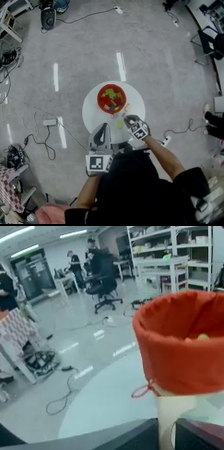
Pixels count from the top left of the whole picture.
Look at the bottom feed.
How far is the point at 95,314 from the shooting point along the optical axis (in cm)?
285.7

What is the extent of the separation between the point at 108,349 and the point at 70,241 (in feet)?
22.23

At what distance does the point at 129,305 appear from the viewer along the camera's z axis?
2755mm

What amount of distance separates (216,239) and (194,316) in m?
2.82

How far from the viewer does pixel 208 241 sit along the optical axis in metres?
1.88

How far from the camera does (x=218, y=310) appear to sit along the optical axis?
19.0 cm

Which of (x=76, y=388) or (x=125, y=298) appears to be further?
(x=125, y=298)

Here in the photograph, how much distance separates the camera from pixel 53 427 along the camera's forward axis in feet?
3.46

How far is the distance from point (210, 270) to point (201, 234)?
104.0 centimetres

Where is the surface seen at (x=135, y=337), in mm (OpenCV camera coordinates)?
(278, -13, 1734)

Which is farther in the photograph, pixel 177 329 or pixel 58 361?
pixel 58 361

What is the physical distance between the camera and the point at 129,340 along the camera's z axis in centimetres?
169.7

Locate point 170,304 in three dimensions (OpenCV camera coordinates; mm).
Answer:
(102, -62, 234)

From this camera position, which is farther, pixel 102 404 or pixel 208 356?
pixel 102 404

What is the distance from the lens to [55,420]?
110.6cm

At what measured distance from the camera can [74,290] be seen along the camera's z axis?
242.78 inches

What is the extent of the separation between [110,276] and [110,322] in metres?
0.99
